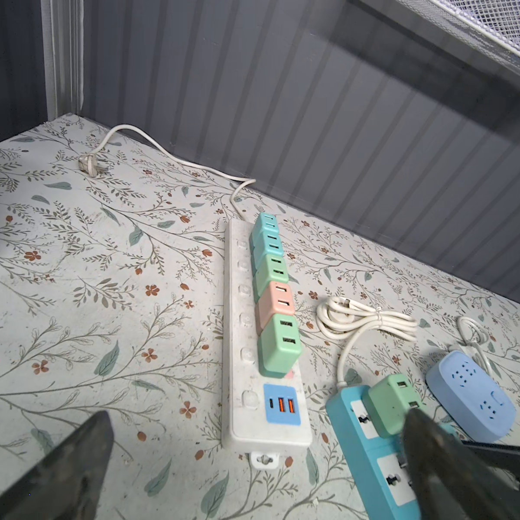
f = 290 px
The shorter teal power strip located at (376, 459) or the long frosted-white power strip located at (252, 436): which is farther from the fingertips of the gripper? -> The shorter teal power strip
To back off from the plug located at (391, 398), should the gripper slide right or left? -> Left
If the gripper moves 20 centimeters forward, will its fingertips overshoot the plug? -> Yes
